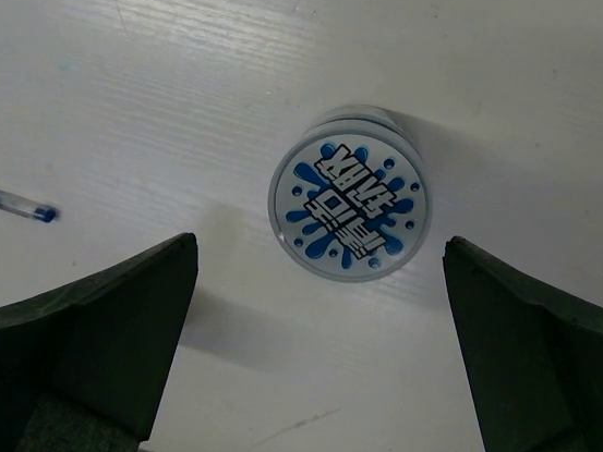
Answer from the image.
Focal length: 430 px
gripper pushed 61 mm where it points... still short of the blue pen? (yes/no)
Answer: Yes
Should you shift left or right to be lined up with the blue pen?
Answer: To grasp the blue pen, the jaws have to slide left.
